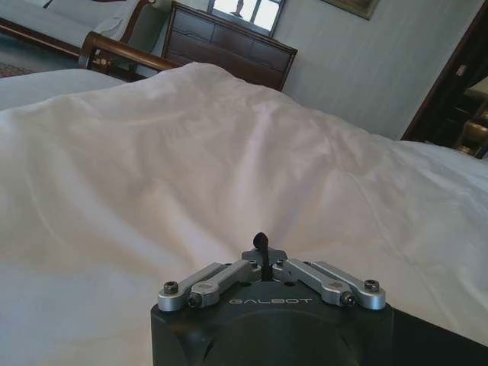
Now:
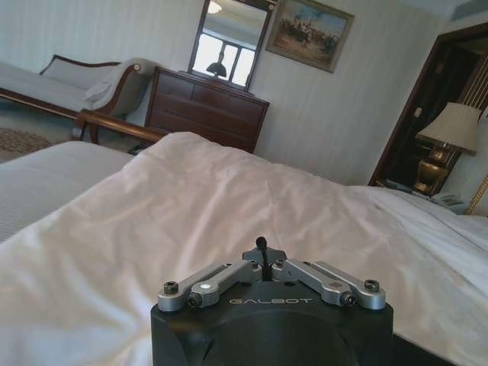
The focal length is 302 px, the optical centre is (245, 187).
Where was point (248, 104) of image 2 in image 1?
[273, 51]
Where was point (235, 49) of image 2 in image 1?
out of view
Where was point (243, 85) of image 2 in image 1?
[268, 28]
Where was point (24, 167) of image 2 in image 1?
[19, 85]
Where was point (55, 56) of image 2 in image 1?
out of view
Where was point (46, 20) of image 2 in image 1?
out of view
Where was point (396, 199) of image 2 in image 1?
[455, 154]
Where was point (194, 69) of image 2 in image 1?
[215, 7]
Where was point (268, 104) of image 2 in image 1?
[295, 51]
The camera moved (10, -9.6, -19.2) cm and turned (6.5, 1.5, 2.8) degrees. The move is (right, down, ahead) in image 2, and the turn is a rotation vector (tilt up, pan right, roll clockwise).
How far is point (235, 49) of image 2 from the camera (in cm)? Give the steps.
In image 1: out of view, so can't triangulate
Depth ~ 328.8 cm
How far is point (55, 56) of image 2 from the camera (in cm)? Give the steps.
In image 1: out of view, so can't triangulate
Depth ~ 321.4 cm
